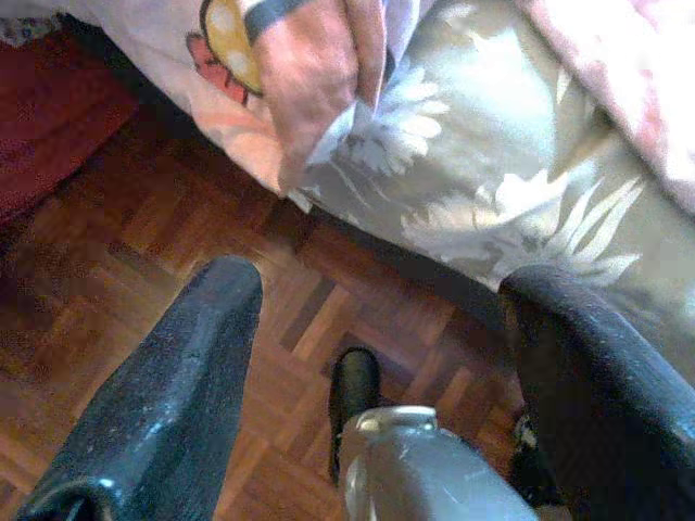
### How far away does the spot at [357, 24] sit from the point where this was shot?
Around 20 cm

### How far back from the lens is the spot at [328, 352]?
Around 68 cm

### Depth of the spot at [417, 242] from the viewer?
Around 39 cm

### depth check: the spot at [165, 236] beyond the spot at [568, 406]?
Yes

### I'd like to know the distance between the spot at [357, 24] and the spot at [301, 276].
Around 51 cm

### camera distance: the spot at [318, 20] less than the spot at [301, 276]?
Yes

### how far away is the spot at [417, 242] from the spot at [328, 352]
Around 34 cm

